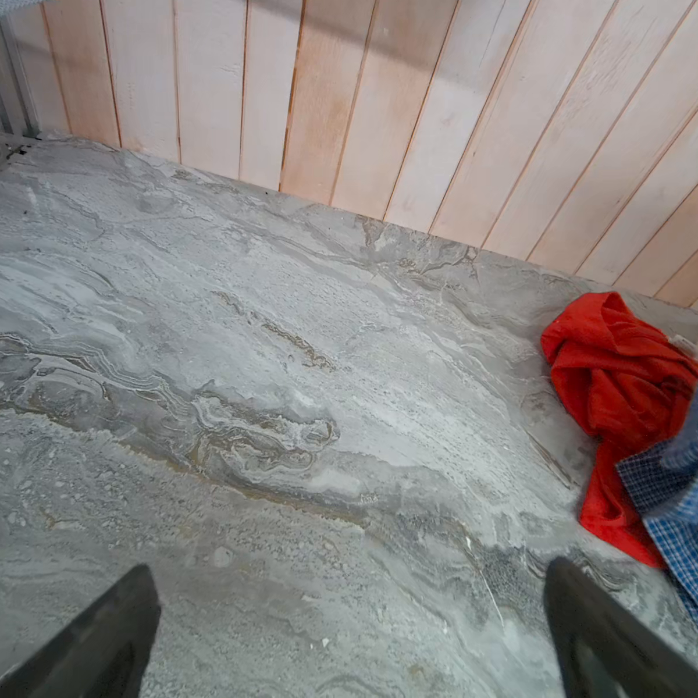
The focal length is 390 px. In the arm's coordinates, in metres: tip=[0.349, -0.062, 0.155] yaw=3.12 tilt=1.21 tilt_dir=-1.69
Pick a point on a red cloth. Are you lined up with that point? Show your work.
Red cloth: pixel (622, 379)
Where the gripper would land, going straight down: (276, 665)
Gap right in the picture ≈ 0.281 m
Gap up in the picture ≈ 0.193 m
Picture right, in the arm's axes = (cos(yaw), sin(yaw)) = (cos(3.12), sin(3.12)) = (-1.000, 0.022)
Picture up, in the arm's axes = (-sin(yaw), cos(yaw)) = (-0.022, -1.000)
Move = gap right × picture right + gap up × picture up = 0.281 × (-1.000, 0.022) + 0.193 × (-0.022, -1.000) = (-0.285, -0.187) m
Target = tip + move = (0.349, -0.062) + (-0.285, -0.187) = (0.064, -0.249) m
Distance to move = √((-0.285)² + (-0.187)²) = 0.341 m
Lined up (within 0.02 m)? 0.341 ≥ 0.02, so no
